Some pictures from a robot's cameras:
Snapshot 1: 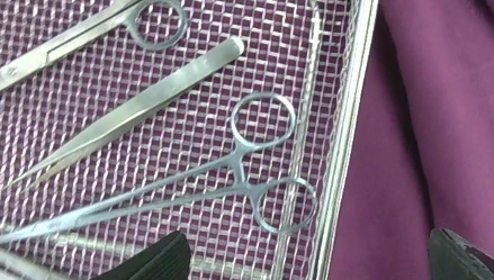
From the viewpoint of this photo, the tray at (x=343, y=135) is 17.6 centimetres away.
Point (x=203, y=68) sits 24.5 centimetres from the camera.
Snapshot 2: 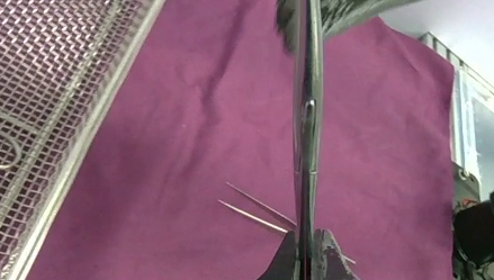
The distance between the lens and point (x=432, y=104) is 58.9 centimetres.
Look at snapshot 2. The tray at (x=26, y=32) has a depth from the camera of 34.7 centimetres.
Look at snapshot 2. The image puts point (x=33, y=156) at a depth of 31.1 centimetres.
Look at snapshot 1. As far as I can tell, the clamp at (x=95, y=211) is 25.3 centimetres from the camera.
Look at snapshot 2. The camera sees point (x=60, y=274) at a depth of 28.9 centimetres.
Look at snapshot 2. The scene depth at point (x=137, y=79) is 38.0 centimetres.
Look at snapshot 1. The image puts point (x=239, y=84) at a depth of 24.8 centimetres.
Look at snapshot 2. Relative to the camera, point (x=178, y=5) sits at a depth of 43.7 centimetres.
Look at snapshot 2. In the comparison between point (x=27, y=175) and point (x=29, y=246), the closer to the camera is point (x=29, y=246).
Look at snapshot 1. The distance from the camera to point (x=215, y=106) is 24.7 centimetres.
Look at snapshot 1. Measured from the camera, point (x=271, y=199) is 24.0 centimetres away.
